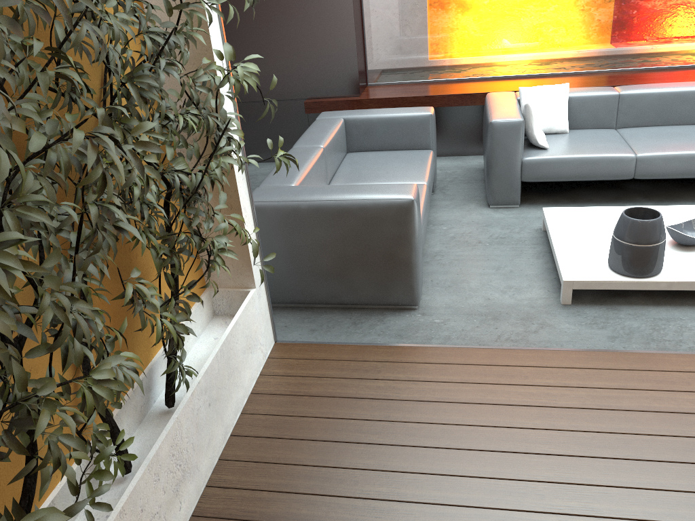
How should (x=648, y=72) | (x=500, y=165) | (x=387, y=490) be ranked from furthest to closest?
(x=648, y=72)
(x=500, y=165)
(x=387, y=490)

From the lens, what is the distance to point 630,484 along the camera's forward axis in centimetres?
213

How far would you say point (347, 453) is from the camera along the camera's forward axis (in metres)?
2.38

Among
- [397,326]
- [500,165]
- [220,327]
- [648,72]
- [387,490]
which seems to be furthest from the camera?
[648,72]

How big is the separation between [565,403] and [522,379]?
0.22 metres

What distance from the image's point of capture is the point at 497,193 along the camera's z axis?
4393 mm

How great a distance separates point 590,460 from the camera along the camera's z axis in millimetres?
2241

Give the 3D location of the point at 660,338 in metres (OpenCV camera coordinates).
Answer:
(1.50, 0.38, 2.88)

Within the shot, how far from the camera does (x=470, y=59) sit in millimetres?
5677

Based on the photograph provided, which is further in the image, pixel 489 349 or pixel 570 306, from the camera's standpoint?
pixel 570 306

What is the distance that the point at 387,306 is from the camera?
10.9ft

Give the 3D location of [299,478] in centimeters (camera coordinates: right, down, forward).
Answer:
(-18, 83, 229)

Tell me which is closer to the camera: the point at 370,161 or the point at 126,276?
the point at 126,276

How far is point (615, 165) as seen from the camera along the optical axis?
13.6ft

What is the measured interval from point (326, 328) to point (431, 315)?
57 centimetres

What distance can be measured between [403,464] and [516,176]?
263cm

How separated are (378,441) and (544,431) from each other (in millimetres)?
662

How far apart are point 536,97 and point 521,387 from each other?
108 inches

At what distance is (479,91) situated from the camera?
17.4 ft

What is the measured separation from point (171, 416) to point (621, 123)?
403 centimetres

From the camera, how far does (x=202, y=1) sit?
1.99m

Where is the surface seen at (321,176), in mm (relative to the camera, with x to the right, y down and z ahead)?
(-169, -545, 3884)
